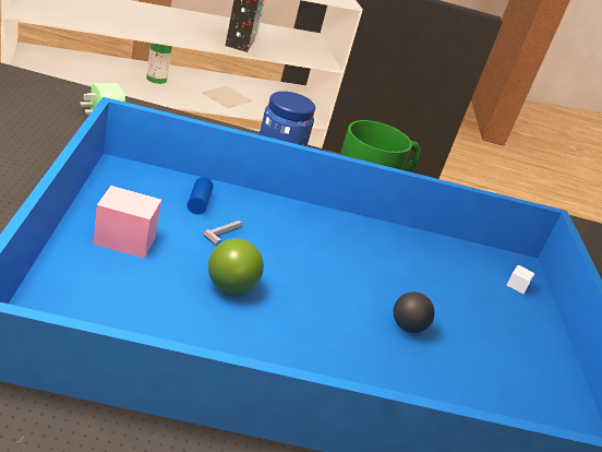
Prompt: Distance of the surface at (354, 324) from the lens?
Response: Around 0.738 m

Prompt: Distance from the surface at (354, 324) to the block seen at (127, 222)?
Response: Around 0.257 m

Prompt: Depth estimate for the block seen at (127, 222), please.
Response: Around 0.721 m

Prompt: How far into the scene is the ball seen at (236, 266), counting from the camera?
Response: Around 0.694 m

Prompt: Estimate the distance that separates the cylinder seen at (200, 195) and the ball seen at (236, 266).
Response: Around 0.161 m

